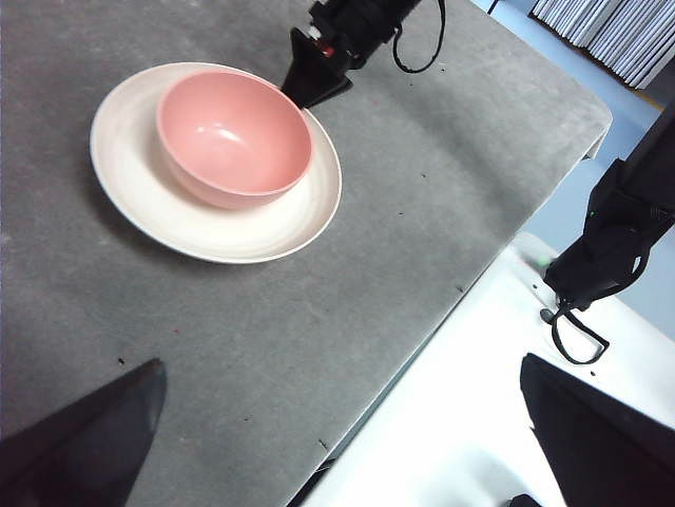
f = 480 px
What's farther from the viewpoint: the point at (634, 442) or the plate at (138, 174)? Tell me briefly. The plate at (138, 174) is more distant.
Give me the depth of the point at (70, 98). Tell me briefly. It's 0.472 metres away.
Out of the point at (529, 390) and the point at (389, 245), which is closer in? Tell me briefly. I'd say the point at (529, 390).
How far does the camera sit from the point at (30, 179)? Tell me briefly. Maybe 0.407 metres.
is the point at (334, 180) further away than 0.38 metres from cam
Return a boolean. true
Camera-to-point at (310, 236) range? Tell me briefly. Around 0.444 metres.
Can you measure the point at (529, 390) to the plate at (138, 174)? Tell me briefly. Approximately 0.392 metres.
